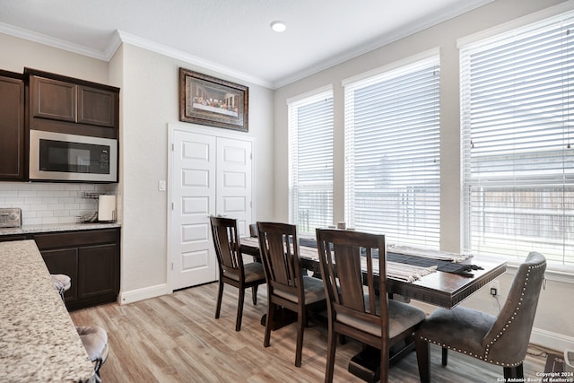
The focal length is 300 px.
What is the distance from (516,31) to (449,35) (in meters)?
0.55

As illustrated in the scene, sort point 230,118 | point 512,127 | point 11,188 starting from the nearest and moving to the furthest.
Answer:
point 512,127
point 11,188
point 230,118

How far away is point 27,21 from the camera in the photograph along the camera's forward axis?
122 inches

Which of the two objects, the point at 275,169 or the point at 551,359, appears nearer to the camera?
the point at 551,359

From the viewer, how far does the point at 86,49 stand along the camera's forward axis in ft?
12.0

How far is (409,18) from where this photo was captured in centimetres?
307

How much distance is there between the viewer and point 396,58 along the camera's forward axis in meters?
3.36

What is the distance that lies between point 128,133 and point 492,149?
12.2 ft

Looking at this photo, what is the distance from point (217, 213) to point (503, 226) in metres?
3.29

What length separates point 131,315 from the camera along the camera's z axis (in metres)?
3.04

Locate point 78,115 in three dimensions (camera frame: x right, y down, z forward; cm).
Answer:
(-227, -83, 328)

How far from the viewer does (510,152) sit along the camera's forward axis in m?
2.61

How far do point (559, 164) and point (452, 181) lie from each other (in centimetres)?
77

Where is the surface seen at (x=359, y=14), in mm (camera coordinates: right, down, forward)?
(721, -1763, 3004)

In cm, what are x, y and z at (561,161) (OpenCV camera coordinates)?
(216, -23, 236)

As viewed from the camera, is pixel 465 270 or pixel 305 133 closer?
pixel 465 270

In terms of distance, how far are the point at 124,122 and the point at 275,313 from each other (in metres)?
2.65

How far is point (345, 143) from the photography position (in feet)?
12.8

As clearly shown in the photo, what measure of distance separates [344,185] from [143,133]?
254 centimetres

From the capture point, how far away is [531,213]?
8.21ft

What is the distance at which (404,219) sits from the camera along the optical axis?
132 inches

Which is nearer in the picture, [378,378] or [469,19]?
[378,378]

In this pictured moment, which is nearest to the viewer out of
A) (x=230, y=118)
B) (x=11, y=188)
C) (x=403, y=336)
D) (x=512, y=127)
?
(x=403, y=336)
